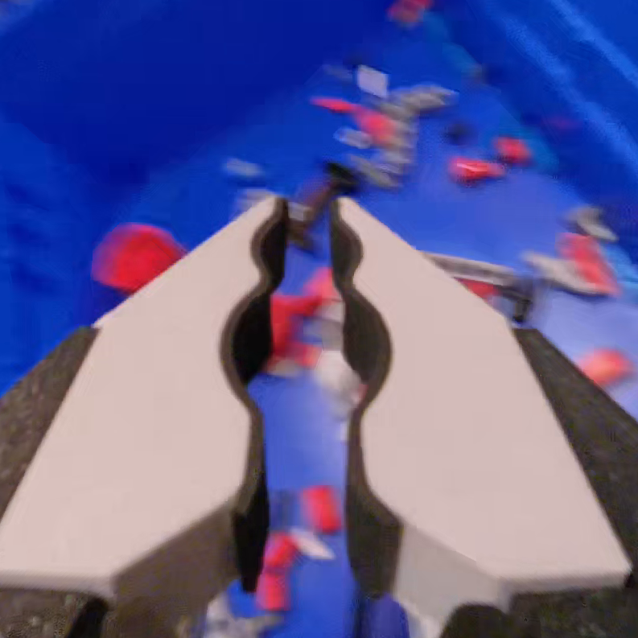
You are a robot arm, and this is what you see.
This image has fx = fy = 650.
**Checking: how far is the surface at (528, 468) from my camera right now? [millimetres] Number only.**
77

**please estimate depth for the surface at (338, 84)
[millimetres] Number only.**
297

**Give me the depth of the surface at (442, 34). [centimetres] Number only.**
27.9

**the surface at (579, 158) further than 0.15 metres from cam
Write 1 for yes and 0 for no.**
1

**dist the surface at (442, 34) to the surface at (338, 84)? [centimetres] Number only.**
5.2

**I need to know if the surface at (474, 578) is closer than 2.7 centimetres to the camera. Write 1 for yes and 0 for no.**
0

